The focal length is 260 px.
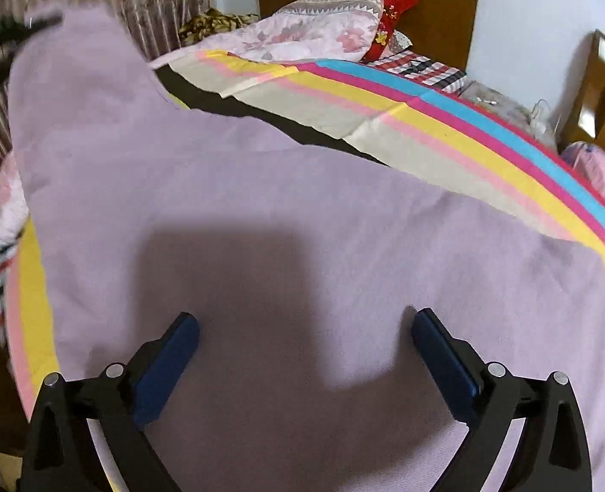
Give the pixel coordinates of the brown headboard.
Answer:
(444, 15)

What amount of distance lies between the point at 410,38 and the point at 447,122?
1.235m

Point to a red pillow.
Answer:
(395, 10)

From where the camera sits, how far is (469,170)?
0.174 m

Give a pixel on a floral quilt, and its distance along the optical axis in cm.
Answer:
[304, 32], 81.6 cm

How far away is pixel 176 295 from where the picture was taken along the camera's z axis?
0.112 metres

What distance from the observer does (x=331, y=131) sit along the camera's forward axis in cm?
19.9

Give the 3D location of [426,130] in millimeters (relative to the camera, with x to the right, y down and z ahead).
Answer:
(113, -106, 207)

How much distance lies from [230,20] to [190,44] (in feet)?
1.063

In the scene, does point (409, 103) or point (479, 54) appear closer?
point (409, 103)

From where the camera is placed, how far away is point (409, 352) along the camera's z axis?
95mm

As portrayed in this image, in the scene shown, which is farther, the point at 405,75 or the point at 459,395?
the point at 405,75

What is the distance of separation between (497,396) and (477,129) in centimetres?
27.4

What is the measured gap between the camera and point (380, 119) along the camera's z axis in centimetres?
21.6

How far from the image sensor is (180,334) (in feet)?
0.291

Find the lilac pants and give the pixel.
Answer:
[304,199]

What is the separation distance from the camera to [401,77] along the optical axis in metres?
0.302

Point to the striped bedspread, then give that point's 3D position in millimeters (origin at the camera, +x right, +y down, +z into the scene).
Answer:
[453, 122], at (159, -129, 223)

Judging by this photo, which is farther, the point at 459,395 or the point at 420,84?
the point at 420,84

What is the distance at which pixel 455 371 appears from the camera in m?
0.067

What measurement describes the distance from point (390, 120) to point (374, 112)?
1.9cm

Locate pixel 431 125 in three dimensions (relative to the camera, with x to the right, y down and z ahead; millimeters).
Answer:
(125, -116, 214)
